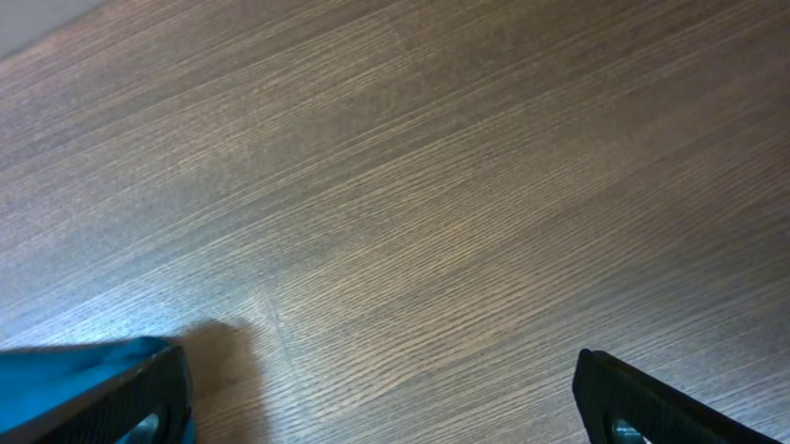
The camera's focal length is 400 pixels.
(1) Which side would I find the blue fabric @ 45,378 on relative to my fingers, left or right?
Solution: Left.
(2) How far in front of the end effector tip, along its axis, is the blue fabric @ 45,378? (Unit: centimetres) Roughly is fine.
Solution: 14 cm.
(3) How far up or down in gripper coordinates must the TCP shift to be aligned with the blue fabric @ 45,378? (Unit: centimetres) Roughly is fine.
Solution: 15 cm down.
